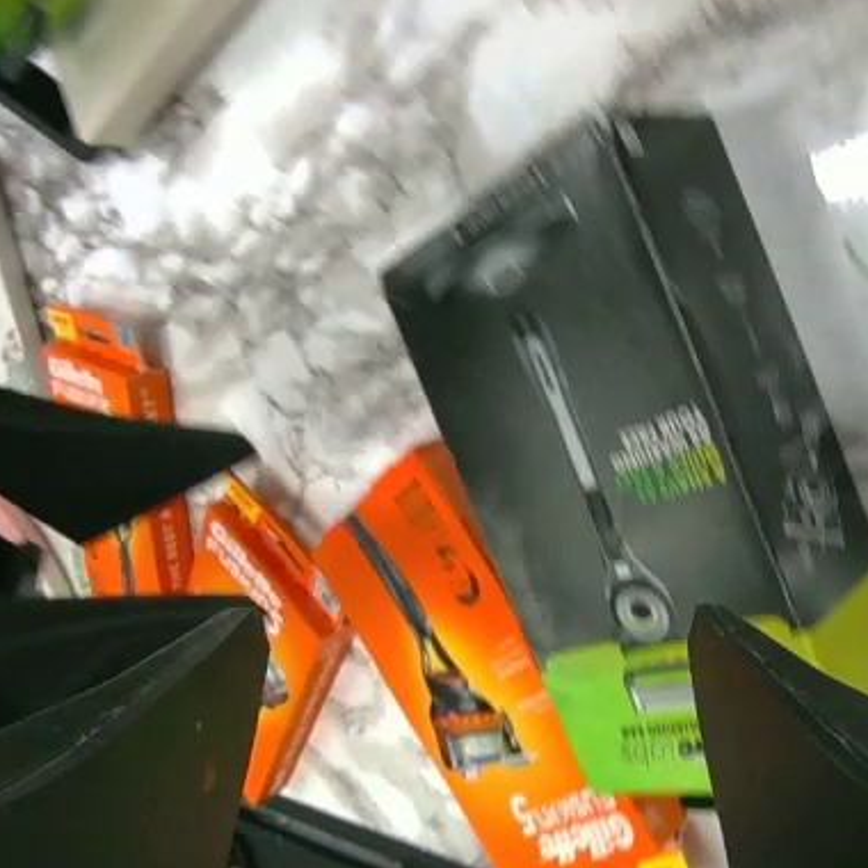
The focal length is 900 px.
<question>After rotating the image 180 degrees, would the black Gillette razor pack located at (x=599, y=327) be shown higher than the orange pack located at (x=599, y=860)?</question>
<answer>no</answer>
<question>Towing the orange pack located at (x=599, y=860) and the black Gillette razor pack located at (x=599, y=327) away from the lens together, is the orange pack located at (x=599, y=860) the trailing one?</question>
<answer>no</answer>
